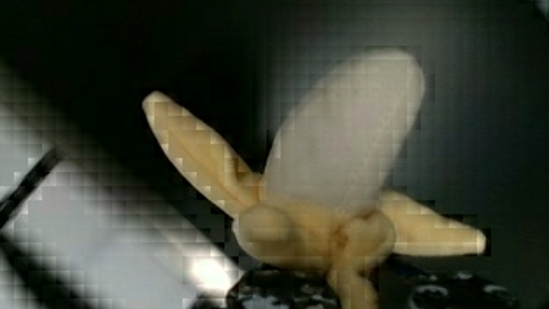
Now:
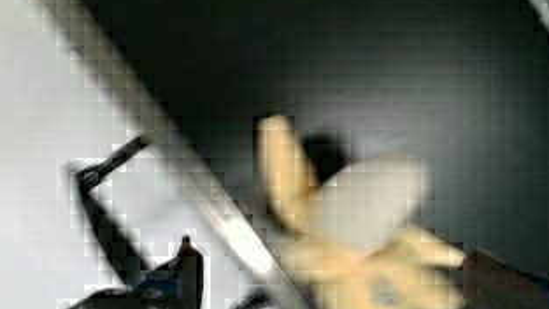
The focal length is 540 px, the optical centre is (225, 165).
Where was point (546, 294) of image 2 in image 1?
on the gripper
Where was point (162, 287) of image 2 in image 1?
on the gripper
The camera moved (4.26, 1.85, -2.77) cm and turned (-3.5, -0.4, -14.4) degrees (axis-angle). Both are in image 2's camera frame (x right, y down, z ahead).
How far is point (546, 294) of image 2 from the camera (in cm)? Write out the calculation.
Same point in image 1: it moves with the camera, so can't triangulate
Depth ≈ 13.0 cm
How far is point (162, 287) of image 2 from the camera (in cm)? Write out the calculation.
Same point in image 1: it moves with the camera, so can't triangulate
Depth ≈ 12.6 cm
